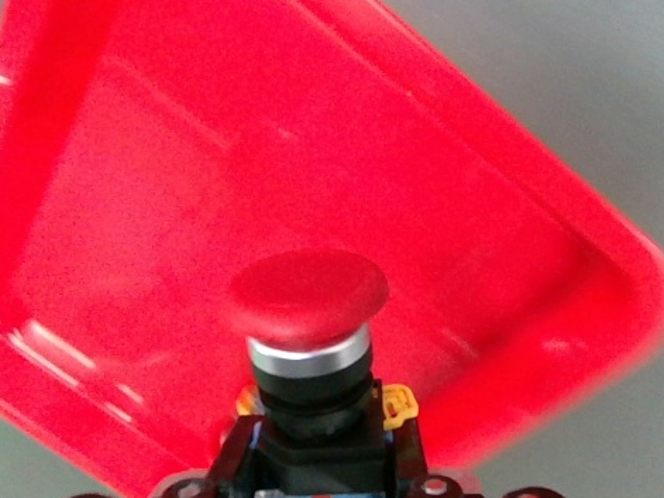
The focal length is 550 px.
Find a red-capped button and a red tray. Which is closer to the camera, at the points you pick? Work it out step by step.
Red-capped button: pixel (299, 299), depth ≈ 13.4 cm
Red tray: pixel (203, 102), depth ≈ 23.3 cm
Comparison: 13.4 < 23.3
Closer to the camera: red-capped button
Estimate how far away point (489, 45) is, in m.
0.20
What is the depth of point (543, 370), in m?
0.24
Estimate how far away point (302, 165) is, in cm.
23.7
